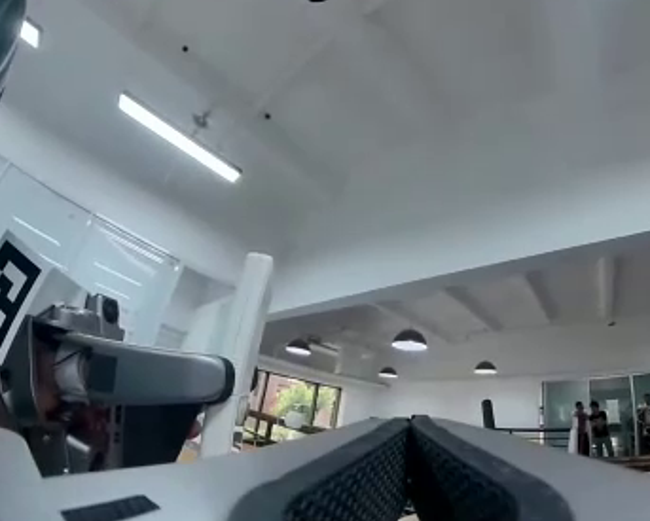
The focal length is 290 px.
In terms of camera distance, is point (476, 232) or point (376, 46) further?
point (376, 46)

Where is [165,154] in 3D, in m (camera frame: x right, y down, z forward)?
(-1.894, -1.216, 3.269)

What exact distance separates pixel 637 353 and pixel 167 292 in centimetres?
729.0

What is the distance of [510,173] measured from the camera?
173.7 centimetres

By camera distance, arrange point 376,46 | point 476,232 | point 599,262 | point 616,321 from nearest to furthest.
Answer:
1. point 476,232
2. point 376,46
3. point 599,262
4. point 616,321

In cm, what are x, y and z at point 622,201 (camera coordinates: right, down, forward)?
(162.0, -37.3, 103.8)

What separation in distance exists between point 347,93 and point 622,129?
7.528 feet

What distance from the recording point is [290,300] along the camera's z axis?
3.210 m

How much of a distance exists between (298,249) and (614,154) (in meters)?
3.249

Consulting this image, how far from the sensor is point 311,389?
5.897 metres

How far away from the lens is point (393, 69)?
2.201 metres

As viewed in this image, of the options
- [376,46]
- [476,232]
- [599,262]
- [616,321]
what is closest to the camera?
[476,232]

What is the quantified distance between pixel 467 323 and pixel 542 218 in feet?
14.345

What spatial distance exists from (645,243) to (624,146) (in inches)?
27.49

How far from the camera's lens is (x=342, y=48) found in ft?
7.171

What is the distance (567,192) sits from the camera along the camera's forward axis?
1.342 m

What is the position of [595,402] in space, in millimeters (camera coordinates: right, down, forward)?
(4511, 2514, 3150)

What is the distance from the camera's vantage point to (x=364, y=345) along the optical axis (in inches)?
238.30

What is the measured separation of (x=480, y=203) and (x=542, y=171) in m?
0.503

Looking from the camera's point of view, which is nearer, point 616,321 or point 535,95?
point 535,95

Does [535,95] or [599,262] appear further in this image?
[599,262]

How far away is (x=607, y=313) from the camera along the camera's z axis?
3.456 meters

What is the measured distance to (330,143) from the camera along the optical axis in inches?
120.04
